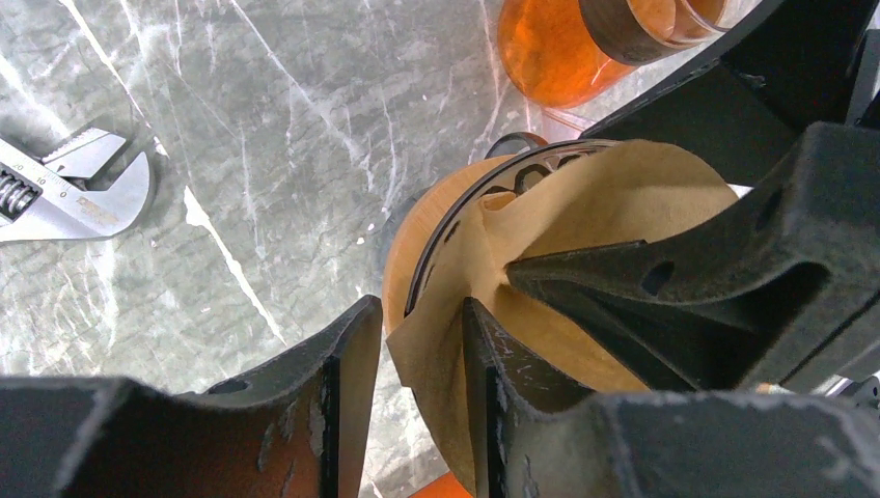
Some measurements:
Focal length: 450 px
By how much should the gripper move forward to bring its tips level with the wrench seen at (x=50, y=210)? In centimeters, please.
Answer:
6.5 centimeters
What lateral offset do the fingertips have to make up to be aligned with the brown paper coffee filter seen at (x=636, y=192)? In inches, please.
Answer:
right: 2.5 inches
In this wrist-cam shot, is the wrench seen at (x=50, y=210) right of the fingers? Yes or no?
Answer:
no
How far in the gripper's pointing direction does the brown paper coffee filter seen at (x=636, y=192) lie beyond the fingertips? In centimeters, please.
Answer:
1.7 centimeters
